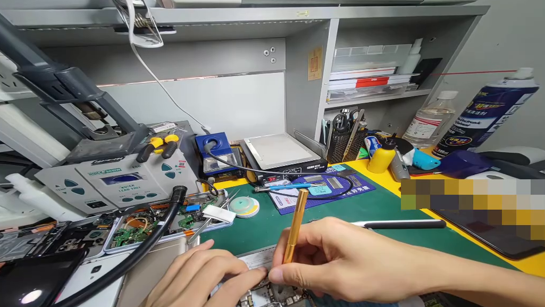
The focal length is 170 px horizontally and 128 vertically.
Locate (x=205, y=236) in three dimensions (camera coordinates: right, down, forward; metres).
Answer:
(-0.106, 0.173, 0.247)

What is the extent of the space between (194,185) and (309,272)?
25.6 centimetres

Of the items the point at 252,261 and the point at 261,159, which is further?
the point at 261,159

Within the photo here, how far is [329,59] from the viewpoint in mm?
329

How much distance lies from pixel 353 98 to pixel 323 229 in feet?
1.231

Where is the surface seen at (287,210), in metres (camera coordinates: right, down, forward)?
(0.025, 0.131, 0.282)

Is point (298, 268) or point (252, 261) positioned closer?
point (298, 268)

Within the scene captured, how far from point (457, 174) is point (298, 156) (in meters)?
0.318

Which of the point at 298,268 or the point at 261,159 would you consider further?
the point at 261,159

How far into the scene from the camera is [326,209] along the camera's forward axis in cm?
28.6

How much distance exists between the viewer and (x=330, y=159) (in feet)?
1.344

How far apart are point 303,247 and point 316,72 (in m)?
0.390

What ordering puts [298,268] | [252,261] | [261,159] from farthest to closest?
[261,159] → [252,261] → [298,268]

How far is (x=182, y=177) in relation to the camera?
0.947 feet

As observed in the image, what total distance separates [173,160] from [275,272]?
0.242 m

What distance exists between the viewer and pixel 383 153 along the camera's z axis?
0.352 meters

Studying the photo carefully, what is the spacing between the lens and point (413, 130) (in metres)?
0.464

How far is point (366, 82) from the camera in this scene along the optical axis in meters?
0.370

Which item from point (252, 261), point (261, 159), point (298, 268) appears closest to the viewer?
point (298, 268)

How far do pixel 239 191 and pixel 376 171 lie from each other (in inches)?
11.86

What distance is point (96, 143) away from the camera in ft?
0.872

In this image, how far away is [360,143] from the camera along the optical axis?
15.73 inches

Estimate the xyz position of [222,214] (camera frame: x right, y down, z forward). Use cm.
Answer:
(-8.0, 13.0, 25.7)
